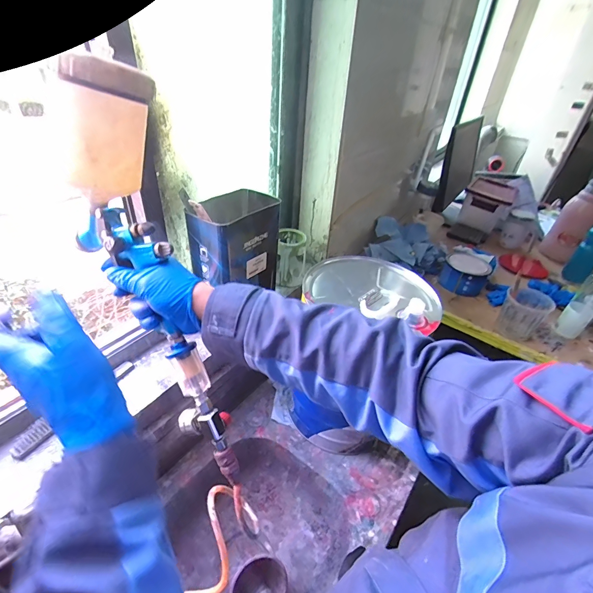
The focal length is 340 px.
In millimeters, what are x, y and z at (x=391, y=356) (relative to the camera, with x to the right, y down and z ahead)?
(91, 57, 324)

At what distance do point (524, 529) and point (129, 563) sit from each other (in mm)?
260

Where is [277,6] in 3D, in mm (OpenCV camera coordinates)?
(-38, -577, 670)

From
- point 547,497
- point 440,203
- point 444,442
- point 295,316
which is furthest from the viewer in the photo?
point 440,203

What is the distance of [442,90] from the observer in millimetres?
1730

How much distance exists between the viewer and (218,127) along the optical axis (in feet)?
2.788

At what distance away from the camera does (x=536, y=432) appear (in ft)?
0.750

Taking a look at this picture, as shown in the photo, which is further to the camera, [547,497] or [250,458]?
[250,458]

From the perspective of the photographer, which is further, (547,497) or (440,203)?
(440,203)

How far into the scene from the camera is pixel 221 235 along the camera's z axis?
0.576 m

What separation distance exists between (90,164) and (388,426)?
0.384 meters

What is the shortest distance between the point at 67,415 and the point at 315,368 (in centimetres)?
21.0

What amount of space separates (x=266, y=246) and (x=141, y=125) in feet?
1.130

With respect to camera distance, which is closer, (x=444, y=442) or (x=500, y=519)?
(x=500, y=519)

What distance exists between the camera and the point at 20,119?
0.851 m

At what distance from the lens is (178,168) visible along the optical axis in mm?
588

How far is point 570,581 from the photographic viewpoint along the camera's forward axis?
0.169 meters

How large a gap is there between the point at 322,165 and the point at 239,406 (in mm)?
613

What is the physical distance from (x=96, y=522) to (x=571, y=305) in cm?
107.5

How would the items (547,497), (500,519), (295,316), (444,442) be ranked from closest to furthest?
(547,497), (500,519), (444,442), (295,316)

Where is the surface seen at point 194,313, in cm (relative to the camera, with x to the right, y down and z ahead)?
(-11.3, 1.8, 37.1)

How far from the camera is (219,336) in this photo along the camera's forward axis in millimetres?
364

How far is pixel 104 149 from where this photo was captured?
0.335m
